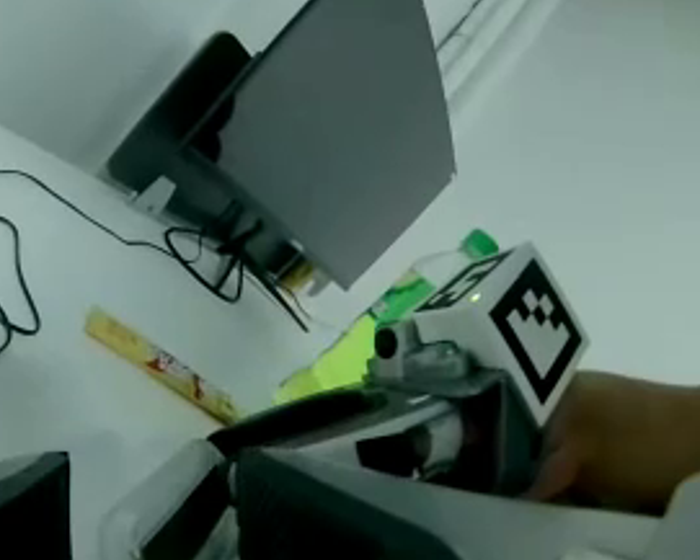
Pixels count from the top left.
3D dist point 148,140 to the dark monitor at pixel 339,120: 255 millimetres.
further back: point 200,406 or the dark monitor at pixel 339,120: The dark monitor at pixel 339,120.
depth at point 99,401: 161 millimetres.
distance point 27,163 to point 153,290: 187 millimetres.
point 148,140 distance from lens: 431 millimetres.
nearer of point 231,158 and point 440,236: Point 231,158.
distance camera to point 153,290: 319 millimetres.
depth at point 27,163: 278 millimetres.
